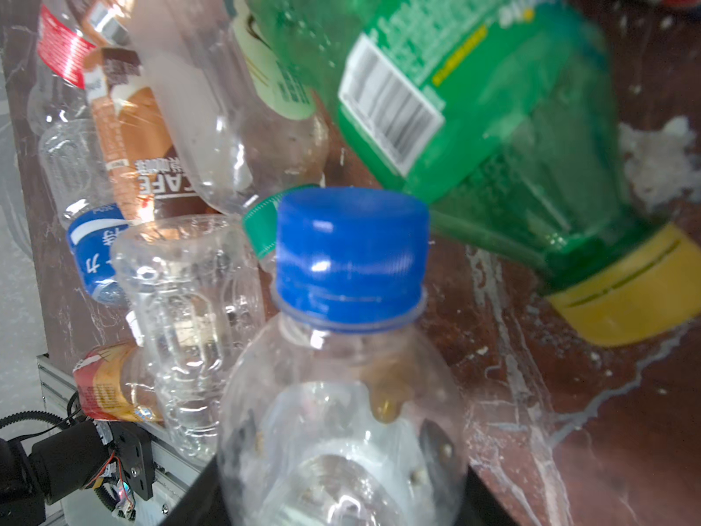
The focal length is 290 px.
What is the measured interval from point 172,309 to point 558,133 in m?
0.143

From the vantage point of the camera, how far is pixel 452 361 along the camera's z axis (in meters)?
0.135

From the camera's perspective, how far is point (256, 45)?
4.59 inches

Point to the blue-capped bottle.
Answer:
[345,327]

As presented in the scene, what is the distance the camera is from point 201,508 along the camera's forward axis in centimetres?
5.9

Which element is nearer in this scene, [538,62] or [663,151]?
[538,62]

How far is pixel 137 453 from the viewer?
304mm

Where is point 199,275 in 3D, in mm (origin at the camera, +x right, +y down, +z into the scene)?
(-68, 6, 129)

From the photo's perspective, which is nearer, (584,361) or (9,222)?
(584,361)

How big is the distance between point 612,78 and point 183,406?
209 millimetres

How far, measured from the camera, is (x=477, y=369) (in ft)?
0.428

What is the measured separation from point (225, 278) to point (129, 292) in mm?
39

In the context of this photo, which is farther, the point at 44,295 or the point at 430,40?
the point at 44,295

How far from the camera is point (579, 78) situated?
70mm

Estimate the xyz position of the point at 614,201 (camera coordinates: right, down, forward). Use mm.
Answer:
(62, -14, 74)

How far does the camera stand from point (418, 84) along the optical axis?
70mm

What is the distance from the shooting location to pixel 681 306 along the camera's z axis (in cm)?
6.7

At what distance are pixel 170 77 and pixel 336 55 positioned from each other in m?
0.079
